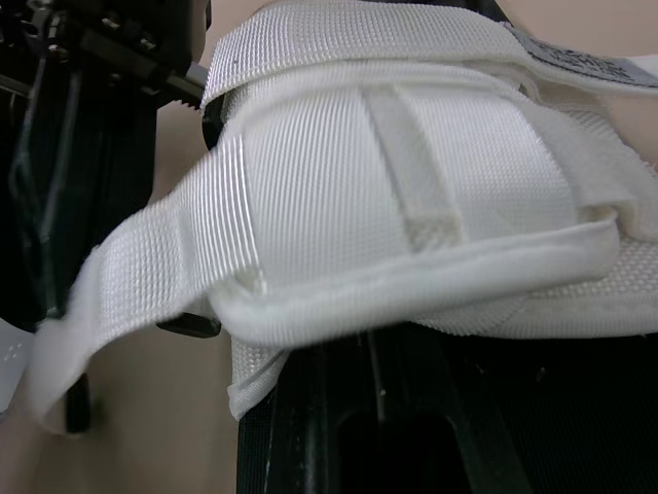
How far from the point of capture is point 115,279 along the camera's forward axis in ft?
0.220

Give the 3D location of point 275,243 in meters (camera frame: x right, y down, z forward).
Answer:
(-0.008, -0.001, 0.057)

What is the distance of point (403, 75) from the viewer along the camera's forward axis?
0.067 metres

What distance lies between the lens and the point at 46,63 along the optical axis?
9.5cm

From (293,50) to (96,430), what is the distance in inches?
4.56

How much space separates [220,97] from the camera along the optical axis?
7.3 cm

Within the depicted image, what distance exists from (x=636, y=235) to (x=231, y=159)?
0.066m

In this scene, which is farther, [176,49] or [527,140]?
[176,49]

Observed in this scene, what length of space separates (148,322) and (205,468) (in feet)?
0.172

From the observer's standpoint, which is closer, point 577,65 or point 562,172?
point 562,172

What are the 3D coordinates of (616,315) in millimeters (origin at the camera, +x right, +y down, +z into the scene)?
(47, 11, 65)

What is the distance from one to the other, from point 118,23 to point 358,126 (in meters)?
0.078

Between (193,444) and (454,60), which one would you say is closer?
(454,60)

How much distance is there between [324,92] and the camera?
6.5 centimetres

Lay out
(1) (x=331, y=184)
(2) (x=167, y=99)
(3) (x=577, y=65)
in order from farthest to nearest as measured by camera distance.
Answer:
(2) (x=167, y=99) > (3) (x=577, y=65) > (1) (x=331, y=184)

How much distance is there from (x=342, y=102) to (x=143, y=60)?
74 mm

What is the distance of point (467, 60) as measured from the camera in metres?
0.072

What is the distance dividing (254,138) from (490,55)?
1.81 inches

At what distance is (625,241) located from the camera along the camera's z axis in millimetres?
65

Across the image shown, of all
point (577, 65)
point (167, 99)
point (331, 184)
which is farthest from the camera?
point (167, 99)

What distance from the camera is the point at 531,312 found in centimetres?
6.2

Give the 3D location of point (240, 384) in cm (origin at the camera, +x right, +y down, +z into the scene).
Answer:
(-1.6, 2.4, 7.2)

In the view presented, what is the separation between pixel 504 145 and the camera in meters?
0.060
